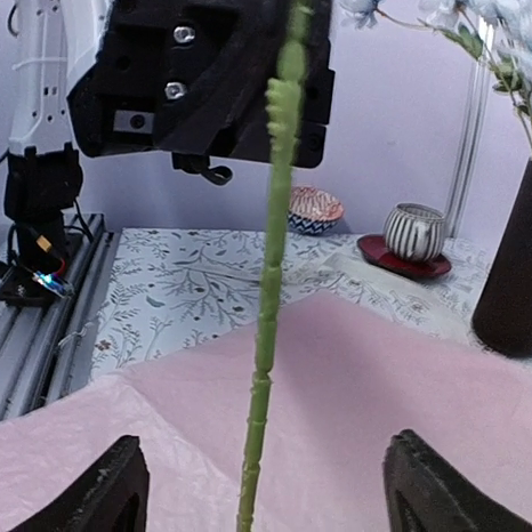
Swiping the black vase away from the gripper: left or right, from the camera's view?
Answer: Right
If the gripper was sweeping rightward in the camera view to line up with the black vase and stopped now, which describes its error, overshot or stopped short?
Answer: Stopped short
